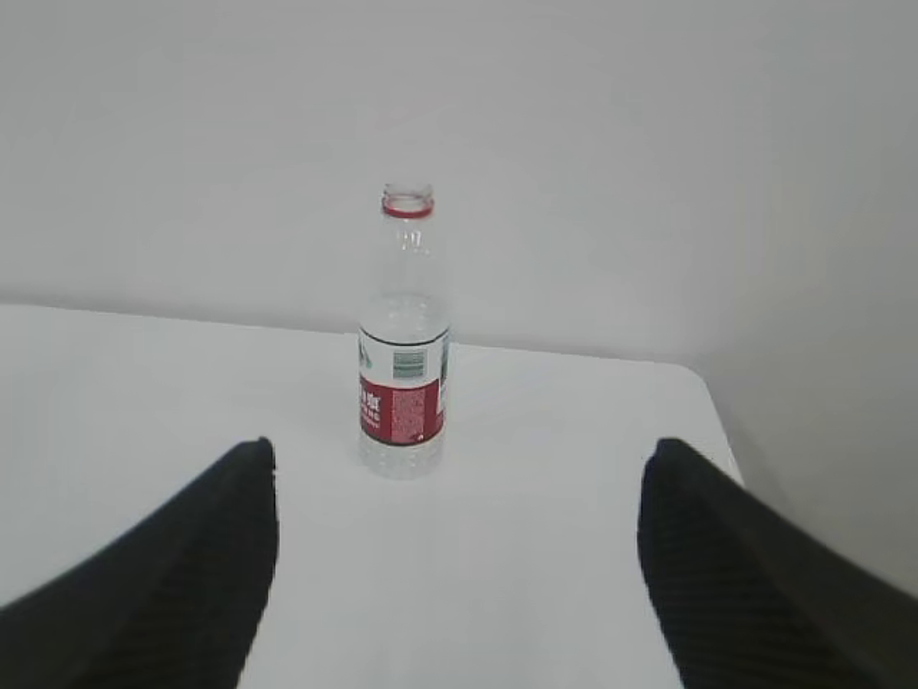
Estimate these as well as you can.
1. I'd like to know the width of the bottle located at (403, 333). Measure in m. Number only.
0.056
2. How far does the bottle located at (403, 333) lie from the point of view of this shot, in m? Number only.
0.444
